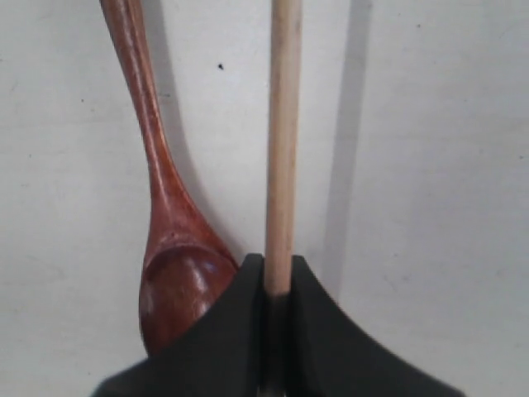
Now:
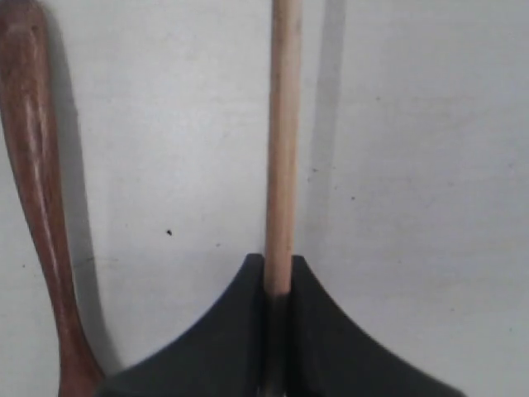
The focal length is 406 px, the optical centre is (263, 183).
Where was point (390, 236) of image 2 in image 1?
[456, 70]
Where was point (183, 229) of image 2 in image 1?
[235, 63]
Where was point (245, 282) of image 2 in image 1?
on the gripper
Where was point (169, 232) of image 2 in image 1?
[220, 68]
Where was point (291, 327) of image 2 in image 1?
on the gripper
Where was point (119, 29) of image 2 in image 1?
out of view
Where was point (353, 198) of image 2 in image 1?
[417, 25]
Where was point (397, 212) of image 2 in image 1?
[467, 42]
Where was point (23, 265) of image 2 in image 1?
[82, 100]
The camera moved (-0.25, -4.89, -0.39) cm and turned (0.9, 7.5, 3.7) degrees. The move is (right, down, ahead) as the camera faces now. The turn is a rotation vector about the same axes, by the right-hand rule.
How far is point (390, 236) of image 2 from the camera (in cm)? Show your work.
Same point in image 1: (456, 70)
Lens distortion: small
Corrected for the turn = (456, 70) rotated by (-0.9, -7.5, -3.7) degrees = (387, 72)
Disparity in y = 72 - 236 = -164 px
Pixels from centre = 72 - 183 = -111 px
Depth = (focal length * move down - pixels from centre * move ahead) / disparity = (406 * (-4.89) - (-111) * (-0.39)) / (-164) = (-1985.34 - 43.29) / (-164) = -2028.63 / (-164) = 12.4 cm
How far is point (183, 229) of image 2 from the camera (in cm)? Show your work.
Same point in image 1: (235, 63)
Lens distortion: small
Corrected for the turn = (235, 63) rotated by (-0.9, -7.5, -3.7) degrees = (173, 72)
Disparity in y = 72 - 229 = -157 px
Pixels from centre = 72 - 183 = -111 px
Depth = (focal length * move down - pixels from centre * move ahead) / disparity = (406 * (-4.89) - (-111) * (-0.39)) / (-157) = (-1985.34 - 43.29) / (-157) = -2028.63 / (-157) = 12.9 cm
